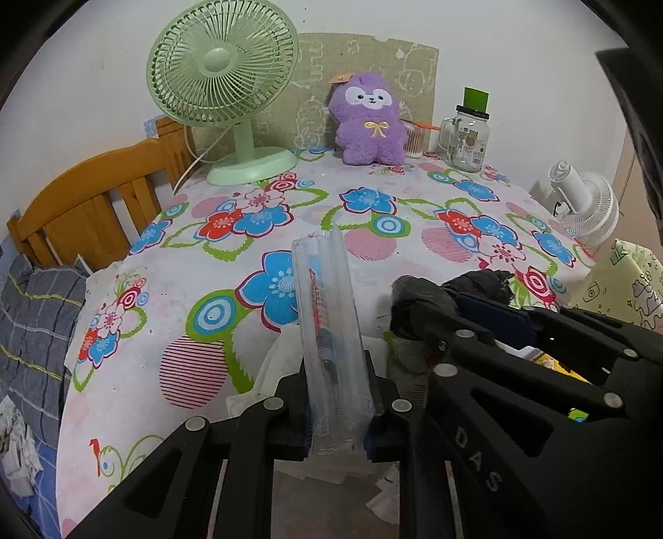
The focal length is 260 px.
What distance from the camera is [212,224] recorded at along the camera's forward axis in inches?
11.16

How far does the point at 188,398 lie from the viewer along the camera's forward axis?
0.454 ft

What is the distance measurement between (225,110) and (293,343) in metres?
0.323

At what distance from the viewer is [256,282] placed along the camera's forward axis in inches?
8.36

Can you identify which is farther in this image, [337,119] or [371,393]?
[337,119]

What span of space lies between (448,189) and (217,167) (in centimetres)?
40.2

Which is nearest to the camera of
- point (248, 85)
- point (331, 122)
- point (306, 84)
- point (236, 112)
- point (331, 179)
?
point (248, 85)

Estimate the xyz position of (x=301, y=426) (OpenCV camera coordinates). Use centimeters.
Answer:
(-1.0, 4.3, 7.1)

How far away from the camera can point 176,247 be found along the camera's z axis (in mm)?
252

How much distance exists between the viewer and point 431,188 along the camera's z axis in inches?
14.09

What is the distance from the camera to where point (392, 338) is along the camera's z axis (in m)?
0.174

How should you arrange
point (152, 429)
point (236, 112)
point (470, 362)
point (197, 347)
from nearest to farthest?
point (470, 362) < point (152, 429) < point (197, 347) < point (236, 112)

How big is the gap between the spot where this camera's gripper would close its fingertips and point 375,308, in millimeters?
73

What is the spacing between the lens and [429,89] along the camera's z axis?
1.391 ft

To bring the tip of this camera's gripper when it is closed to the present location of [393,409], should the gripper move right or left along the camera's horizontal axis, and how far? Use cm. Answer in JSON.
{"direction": "right", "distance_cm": 1.9}

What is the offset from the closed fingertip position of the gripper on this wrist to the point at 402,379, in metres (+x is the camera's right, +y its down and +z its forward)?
(0.043, 0.022, 0.022)

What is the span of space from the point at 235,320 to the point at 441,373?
0.519 feet

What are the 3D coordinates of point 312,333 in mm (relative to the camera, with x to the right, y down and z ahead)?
(-8, 17, 95)

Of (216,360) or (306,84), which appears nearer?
(216,360)

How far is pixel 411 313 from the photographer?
0.444 ft

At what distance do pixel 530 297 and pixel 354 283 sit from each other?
0.178 m

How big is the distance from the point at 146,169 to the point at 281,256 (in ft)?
1.627

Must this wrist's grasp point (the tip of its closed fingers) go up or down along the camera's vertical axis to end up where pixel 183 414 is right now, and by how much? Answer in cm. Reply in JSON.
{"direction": "down", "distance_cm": 4.6}

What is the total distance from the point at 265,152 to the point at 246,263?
0.311 m

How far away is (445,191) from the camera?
0.353 m

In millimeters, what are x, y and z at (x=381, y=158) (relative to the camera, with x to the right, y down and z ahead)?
(85, -240, 416)

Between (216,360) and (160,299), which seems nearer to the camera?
(216,360)
